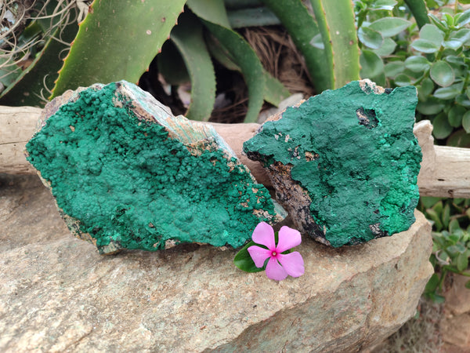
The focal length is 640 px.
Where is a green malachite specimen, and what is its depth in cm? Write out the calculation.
Position in the image: (144, 173)
Endpoints: (36, 133), (276, 220)
Span in pixels = sqrt((276 - 36)^2 + (220 - 133)^2) = 255 px
Physical span ≈ 16.4 cm
Distance from the camera = focal length * physical span / span in pixels = 640 * 16.4 / 255 = 41.2 cm
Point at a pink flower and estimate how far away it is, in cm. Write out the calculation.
Position in the image: (276, 252)
Endpoints: (256, 226), (298, 276)
Span in pixels = sqrt((298 - 256)^2 + (276 - 226)^2) = 65 px
Physical span ≈ 4.2 cm
Distance from the camera = focal length * physical span / span in pixels = 640 * 4.2 / 65 = 41.4 cm
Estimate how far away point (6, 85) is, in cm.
56.9
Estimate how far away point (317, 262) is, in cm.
44.0
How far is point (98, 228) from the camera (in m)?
0.423
